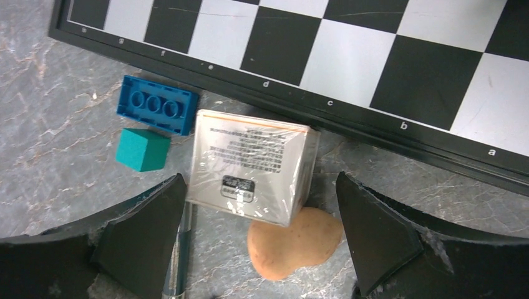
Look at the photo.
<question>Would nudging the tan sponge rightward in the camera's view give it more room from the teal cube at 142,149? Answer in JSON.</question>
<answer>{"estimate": "yes"}</answer>
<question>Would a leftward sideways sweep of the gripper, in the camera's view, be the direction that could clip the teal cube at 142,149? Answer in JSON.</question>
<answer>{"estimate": "yes"}</answer>
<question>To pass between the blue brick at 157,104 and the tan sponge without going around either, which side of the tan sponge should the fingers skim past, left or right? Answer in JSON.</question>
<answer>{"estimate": "left"}</answer>
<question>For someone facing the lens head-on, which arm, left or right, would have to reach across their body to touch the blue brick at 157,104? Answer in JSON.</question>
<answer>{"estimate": "left"}</answer>
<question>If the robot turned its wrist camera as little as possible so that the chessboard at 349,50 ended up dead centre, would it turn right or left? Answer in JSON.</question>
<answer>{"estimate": "right"}</answer>
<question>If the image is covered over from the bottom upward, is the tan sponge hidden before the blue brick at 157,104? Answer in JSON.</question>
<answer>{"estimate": "yes"}</answer>
